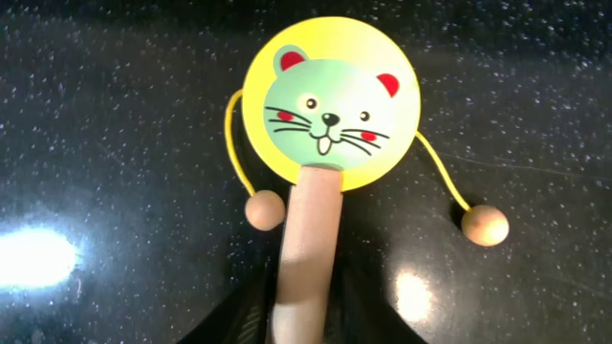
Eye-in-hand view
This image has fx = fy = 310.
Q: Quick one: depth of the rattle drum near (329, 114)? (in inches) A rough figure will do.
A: 3 inches
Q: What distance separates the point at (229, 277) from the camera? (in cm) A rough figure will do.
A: 10 centimetres
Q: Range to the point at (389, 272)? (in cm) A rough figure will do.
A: 10 centimetres
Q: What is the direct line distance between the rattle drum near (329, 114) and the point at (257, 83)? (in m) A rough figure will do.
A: 0.02 metres
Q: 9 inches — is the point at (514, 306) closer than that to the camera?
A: yes
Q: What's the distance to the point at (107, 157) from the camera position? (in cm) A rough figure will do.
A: 10 centimetres
